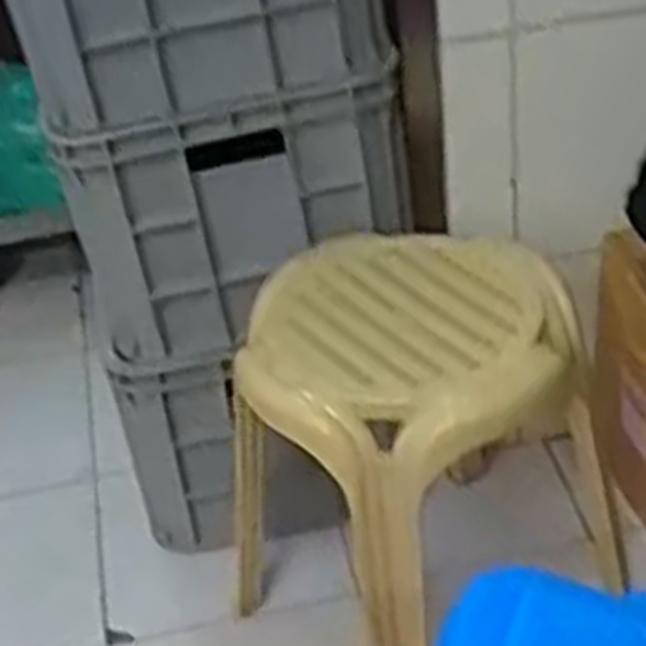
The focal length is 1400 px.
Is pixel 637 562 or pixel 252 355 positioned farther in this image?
pixel 637 562

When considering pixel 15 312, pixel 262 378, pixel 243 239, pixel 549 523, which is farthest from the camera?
pixel 15 312

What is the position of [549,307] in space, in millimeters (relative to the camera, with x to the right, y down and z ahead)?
(215, -15, 1323)

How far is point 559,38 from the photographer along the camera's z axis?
1.534m

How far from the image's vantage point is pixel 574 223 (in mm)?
1643

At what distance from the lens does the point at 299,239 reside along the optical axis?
4.925ft

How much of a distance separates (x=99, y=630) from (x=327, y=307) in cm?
61.0

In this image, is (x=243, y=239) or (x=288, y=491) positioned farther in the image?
(x=288, y=491)

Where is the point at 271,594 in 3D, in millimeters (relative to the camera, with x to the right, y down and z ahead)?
(-62, 327, 1684)

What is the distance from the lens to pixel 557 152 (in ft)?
5.266

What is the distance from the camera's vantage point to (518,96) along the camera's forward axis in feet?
5.116

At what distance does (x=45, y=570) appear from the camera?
178.5 centimetres

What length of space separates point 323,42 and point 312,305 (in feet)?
0.862

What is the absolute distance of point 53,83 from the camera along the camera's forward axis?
1363mm

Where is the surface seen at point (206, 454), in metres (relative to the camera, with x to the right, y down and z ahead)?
(-0.138, 0.156, 1.669)

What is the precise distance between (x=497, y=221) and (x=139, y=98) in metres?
0.469

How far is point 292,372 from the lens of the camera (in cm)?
132.4

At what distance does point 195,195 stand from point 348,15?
0.774 feet

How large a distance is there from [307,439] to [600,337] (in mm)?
477

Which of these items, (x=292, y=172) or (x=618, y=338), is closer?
(x=292, y=172)

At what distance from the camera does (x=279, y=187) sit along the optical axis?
1.459 metres

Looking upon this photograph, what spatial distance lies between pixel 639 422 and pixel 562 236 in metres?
0.238

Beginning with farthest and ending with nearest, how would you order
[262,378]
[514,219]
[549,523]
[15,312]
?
[15,312], [549,523], [514,219], [262,378]
